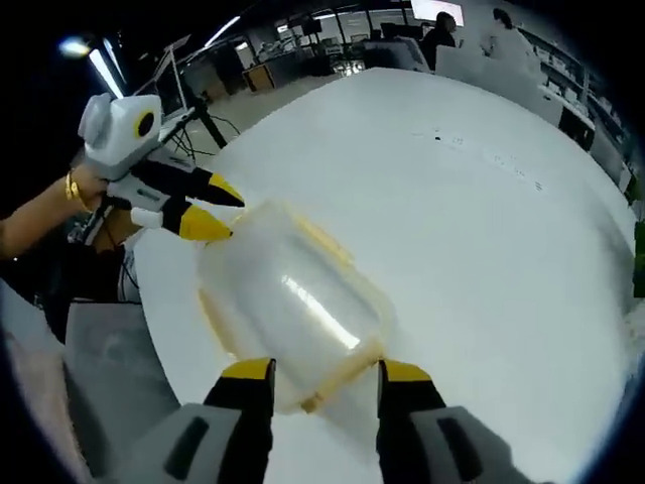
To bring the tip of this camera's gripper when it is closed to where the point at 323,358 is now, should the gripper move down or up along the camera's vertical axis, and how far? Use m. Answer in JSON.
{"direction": "down", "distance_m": 0.039}

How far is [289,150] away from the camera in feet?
1.23

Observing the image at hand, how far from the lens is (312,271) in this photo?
0.23m

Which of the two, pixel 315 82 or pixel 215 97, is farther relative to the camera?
pixel 215 97

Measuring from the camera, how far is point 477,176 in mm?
243

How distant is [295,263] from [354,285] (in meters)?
0.07

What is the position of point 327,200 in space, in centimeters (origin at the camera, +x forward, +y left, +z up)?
(28.2, -0.4, 8.1)

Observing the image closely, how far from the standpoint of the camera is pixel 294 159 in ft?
1.15

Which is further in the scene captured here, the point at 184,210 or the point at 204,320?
the point at 204,320

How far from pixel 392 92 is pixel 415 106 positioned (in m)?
0.13

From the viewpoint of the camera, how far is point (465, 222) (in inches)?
8.51

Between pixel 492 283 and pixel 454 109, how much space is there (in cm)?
45.8

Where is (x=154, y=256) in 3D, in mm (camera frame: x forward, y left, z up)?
(344, 357, 6)

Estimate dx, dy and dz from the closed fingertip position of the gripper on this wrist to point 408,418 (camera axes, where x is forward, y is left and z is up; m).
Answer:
(-0.078, -0.016, 0.004)

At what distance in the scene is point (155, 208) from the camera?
12.9 centimetres

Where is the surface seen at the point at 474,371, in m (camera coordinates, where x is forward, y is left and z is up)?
(0.143, -0.142, -0.106)

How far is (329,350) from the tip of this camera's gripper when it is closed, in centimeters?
6.8

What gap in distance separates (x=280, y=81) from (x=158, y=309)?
171.84 inches

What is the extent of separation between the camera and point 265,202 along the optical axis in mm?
313

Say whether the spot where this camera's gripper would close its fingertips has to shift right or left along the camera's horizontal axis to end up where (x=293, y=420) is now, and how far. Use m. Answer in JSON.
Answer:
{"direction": "left", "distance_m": 0.041}

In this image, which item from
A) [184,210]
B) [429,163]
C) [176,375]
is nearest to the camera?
[184,210]

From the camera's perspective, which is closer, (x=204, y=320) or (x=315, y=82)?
(x=204, y=320)

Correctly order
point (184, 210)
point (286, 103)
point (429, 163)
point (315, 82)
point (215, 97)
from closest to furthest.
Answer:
point (184, 210) < point (429, 163) < point (286, 103) < point (315, 82) < point (215, 97)

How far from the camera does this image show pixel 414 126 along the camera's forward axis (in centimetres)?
33.3

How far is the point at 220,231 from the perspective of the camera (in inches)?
6.54

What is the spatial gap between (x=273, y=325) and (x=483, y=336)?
21.7 cm

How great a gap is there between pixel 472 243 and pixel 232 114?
382.8 cm
